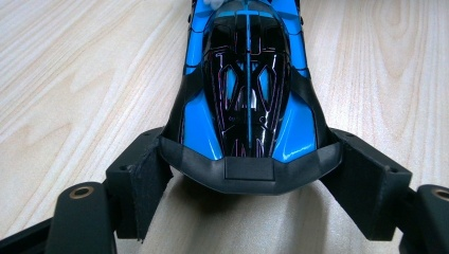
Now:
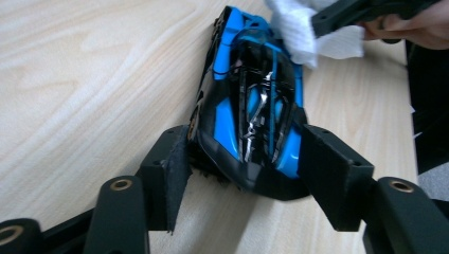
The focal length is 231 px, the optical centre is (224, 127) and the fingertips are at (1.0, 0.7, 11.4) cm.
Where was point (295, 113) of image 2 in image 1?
[291, 80]
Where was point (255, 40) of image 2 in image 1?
[228, 13]
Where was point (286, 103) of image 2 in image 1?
[273, 71]
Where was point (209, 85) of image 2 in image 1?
[180, 83]
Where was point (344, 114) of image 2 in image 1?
[380, 57]
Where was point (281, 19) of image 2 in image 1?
out of view
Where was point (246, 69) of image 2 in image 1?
[215, 51]
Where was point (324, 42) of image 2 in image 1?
out of view
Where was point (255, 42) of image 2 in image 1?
[226, 16]
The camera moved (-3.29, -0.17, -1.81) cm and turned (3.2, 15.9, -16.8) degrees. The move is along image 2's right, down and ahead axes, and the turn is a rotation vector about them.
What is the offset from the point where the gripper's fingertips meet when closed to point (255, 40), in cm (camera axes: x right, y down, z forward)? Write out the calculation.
Match in image 1: (228, 13)
Lens distortion: small
Without the rotation = (228, 13) rotated by (-3.2, -15.9, 16.8) degrees = (195, 24)
Disparity in x = 195 - 255 = -60 px
Pixels from centre = 195 - 224 = -29 px
Depth = (focal length · move right - pixels from centre · move ahead) / disparity = (231 · (-3.29) - (-29) · (-1.81)) / (-60) = (-759.99 - 52.49) / (-60) = -812.48 / (-60) = 13.5 cm
Right of the camera = (x - centre x) · depth / focal length = (255 - 224) · 13.5 / 231 = 1.8 cm
Down from the camera = (y - centre y) · depth / focal length = (40 - 127) · 13.5 / 231 = -5.1 cm
From the fingertips = (right, down, depth) - fingertips = (1.8, -5.1, 13.5) - (1.0, 0.7, 11.4) = (0.8, -5.8, 2.1) cm
Would closing now pinch that exact spot? no
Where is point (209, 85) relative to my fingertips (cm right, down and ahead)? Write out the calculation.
Match in image 1: (180, 83)
Lens distortion: small
Without the rotation = (180, 83) rotated by (-3.2, -15.9, 16.8) degrees = (124, 71)
Disparity in x = 124 - 209 = -85 px
Pixels from centre = 124 - 224 = -100 px
Depth = (focal length · move right - pixels from centre · move ahead) / disparity = (231 · (-3.29) - (-100) · (-1.81)) / (-85) = (-759.99 - 181) / (-85) = -940.99 / (-85) = 11.1 cm
Right of the camera = (x - centre x) · depth / focal length = (209 - 224) · 11.1 / 231 = -0.7 cm
Down from the camera = (y - centre y) · depth / focal length = (85 - 127) · 11.1 / 231 = -2.0 cm
From the fingertips = (right, down, depth) - fingertips = (-0.7, -2.0, 11.1) - (1.0, 0.7, 11.4) = (-1.7, -2.7, -0.3) cm
Would closing now pinch that exact spot? no
